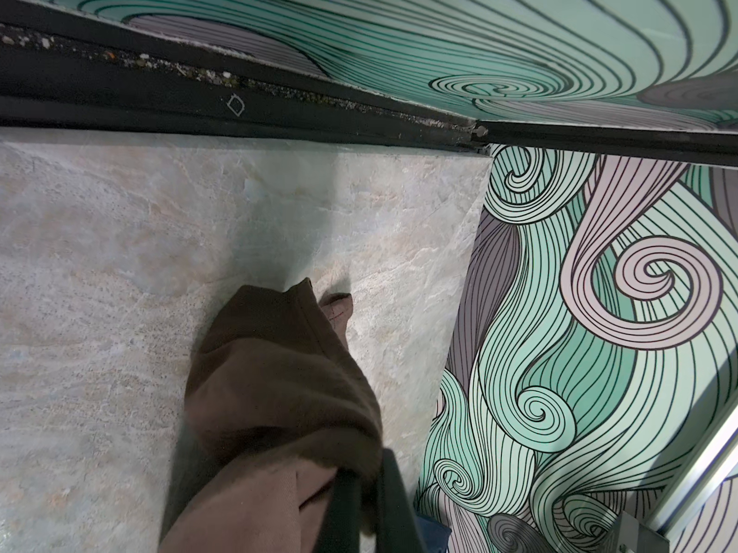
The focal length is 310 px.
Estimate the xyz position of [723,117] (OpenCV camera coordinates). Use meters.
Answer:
(0.301, -0.126, 0.273)

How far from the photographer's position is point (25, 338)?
15.5 cm

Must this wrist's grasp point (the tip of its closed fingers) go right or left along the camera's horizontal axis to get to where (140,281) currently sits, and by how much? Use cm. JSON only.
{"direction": "left", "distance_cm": 13.7}

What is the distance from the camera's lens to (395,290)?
1.351 ft

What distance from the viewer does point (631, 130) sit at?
1.320 ft

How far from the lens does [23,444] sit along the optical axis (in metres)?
0.167

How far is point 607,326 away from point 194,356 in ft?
1.853

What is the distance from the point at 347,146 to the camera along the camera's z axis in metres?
0.279

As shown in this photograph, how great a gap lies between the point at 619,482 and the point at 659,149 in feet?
1.622

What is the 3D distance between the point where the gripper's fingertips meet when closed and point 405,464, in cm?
68.9

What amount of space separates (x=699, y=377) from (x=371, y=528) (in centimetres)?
57.3

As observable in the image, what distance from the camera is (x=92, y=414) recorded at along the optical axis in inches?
7.41

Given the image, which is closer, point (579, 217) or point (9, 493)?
point (9, 493)

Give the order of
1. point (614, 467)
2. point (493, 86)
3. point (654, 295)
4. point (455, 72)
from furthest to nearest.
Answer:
point (614, 467)
point (654, 295)
point (493, 86)
point (455, 72)

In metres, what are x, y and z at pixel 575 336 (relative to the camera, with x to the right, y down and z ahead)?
(0.343, 0.094, 0.521)

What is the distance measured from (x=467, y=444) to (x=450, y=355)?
0.680 feet

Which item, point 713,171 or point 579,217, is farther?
point 579,217

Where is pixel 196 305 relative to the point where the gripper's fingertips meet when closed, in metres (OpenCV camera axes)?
(-0.120, -0.034, 0.124)

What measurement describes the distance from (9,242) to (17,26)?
105 mm

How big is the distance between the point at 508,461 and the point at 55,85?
32.23 inches

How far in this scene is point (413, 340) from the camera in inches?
19.87

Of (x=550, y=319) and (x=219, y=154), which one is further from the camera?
(x=550, y=319)

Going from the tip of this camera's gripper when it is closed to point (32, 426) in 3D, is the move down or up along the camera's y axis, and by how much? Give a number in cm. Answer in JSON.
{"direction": "down", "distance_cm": 2.5}

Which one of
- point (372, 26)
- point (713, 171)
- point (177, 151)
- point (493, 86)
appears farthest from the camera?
point (713, 171)

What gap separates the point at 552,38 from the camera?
13.7 centimetres

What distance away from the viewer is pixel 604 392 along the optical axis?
1.677 ft

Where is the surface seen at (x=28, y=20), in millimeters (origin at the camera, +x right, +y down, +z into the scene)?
(-173, -122, 157)
